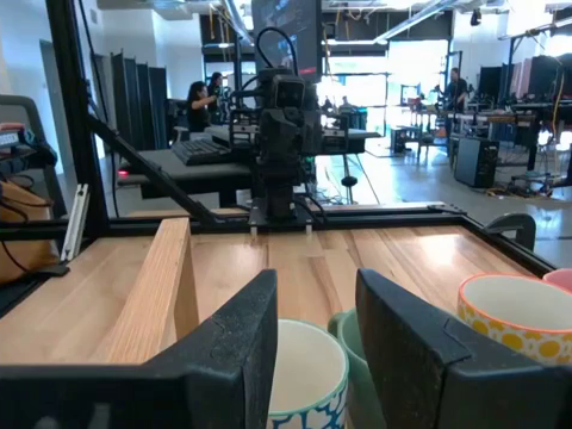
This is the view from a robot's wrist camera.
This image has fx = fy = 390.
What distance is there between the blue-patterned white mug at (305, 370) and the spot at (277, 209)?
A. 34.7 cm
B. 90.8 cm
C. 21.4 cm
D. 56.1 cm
D.
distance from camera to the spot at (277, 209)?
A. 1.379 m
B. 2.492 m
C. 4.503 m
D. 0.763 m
D.
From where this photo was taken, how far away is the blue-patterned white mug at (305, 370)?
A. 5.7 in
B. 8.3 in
B.
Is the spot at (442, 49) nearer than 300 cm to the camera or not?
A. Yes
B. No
B.
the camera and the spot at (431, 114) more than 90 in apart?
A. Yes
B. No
A.
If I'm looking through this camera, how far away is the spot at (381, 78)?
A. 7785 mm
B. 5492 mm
B.
